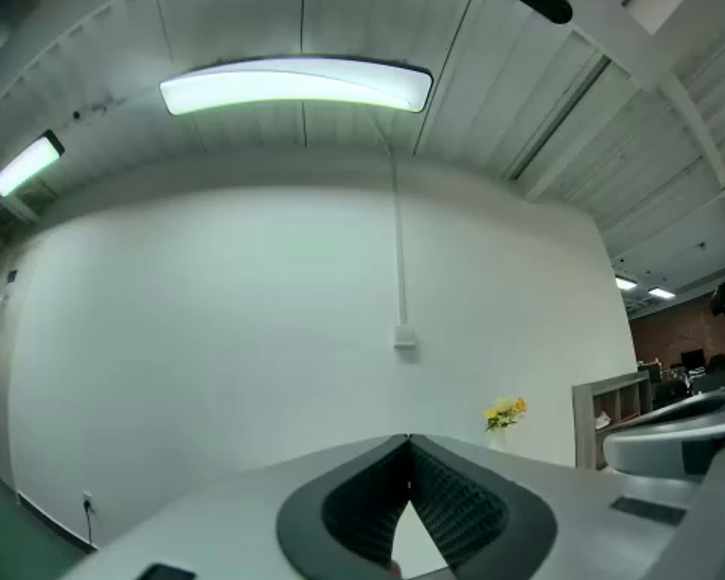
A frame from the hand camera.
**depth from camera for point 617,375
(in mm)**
934 millimetres

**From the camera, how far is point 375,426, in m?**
0.811 metres

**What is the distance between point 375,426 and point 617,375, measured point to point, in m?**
1.776 metres

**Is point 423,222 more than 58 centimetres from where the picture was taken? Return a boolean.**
true

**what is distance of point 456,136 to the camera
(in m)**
1.348 metres

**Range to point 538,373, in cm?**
92.8 centimetres

